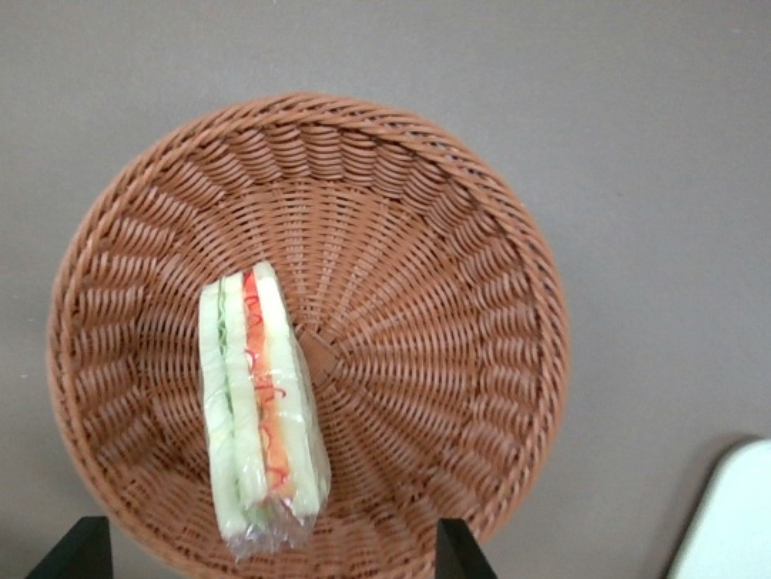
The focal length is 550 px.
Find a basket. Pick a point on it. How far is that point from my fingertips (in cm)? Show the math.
Where the fingertips would meet: at (277, 526), depth: about 16.3 cm
Basket: at (415, 267), depth: about 34.2 cm
Ahead = object depth - fingertip depth = 34.2 - 16.3 = 17.9 cm
Right of the fingertips: about 7.2 cm
Down from the fingertips: about -10.3 cm
Total distance = sqrt(ahead^2 + right^2 + down^2) = sqrt(17.9^2 + 7.2^2 + (-10.3)^2) = 21.9 cm
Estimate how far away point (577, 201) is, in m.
0.349
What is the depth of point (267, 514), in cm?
25.0
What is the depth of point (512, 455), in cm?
32.5
